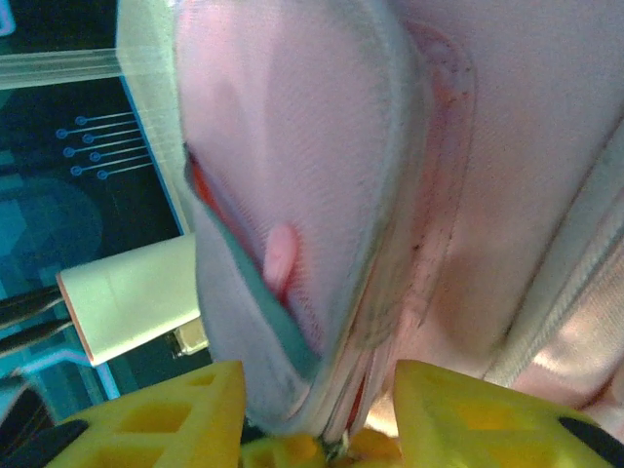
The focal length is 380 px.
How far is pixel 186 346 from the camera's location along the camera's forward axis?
568mm

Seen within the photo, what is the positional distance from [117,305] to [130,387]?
294 millimetres

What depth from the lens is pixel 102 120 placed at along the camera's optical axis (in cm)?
73.1

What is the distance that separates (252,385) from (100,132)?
74.7cm

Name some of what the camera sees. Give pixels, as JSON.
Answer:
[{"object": "student bag", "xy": [293, 146]}]

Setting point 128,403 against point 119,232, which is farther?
point 119,232

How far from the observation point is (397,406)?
0.09 meters

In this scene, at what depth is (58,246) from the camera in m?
0.68

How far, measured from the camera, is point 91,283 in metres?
0.48

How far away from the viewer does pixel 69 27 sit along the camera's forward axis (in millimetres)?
646

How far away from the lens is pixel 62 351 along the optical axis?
65.8cm

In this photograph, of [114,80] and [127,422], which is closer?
[127,422]

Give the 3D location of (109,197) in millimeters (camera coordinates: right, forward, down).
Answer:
(-389, 724, -77)

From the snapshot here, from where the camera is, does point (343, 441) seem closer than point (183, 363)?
Yes

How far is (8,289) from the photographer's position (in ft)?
2.08

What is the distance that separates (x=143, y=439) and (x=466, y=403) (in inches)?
2.22

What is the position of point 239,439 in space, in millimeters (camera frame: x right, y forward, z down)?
(-17, 87, 46)

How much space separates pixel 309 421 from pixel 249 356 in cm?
3.6
